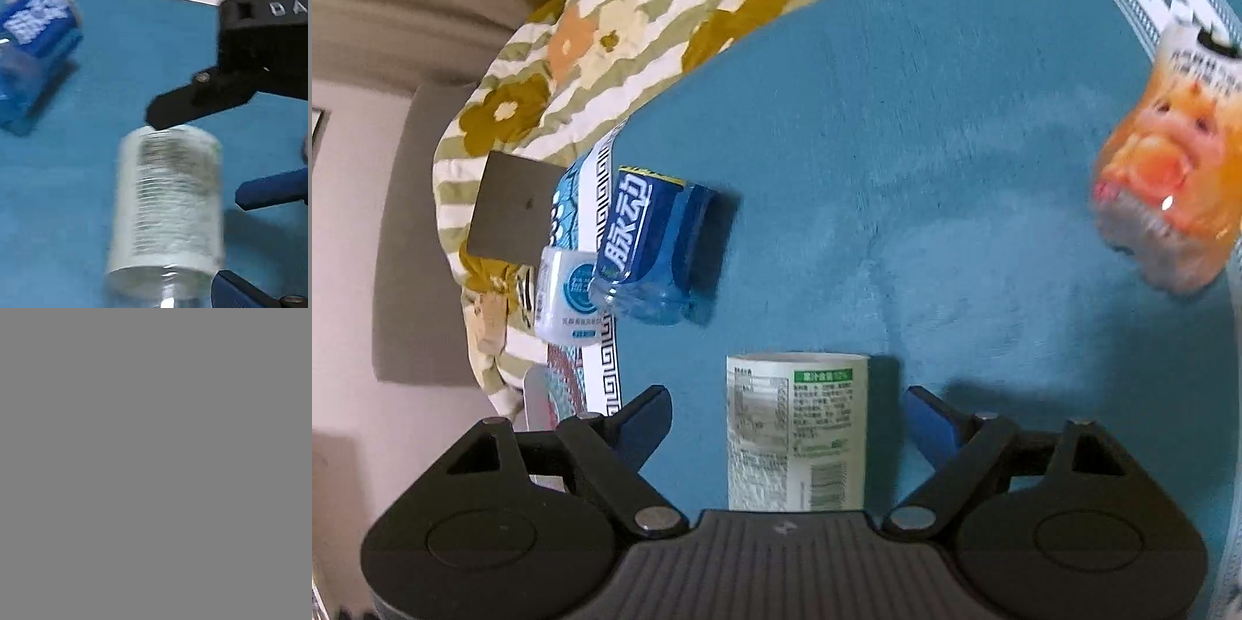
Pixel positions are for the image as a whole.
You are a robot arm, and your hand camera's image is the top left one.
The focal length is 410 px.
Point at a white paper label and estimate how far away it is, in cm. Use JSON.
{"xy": [164, 207], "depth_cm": 19.9}
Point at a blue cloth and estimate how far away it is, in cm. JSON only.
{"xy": [13, 199], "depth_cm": 25.2}
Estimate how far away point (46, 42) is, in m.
0.249
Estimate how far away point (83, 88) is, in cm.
30.3
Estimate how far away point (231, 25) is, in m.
0.131
